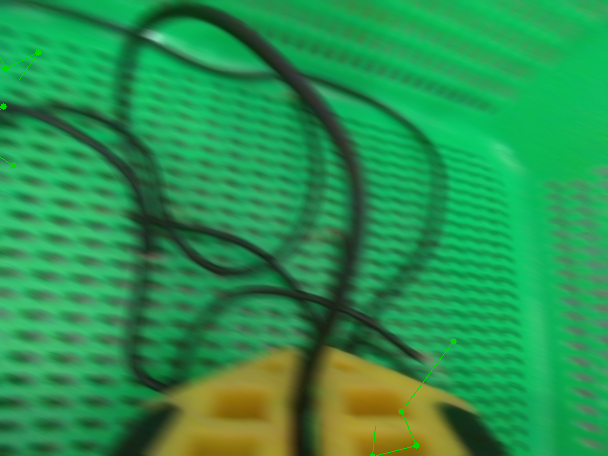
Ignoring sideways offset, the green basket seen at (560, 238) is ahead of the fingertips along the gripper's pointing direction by 108 mm.
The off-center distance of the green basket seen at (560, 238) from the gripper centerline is 137 mm right.
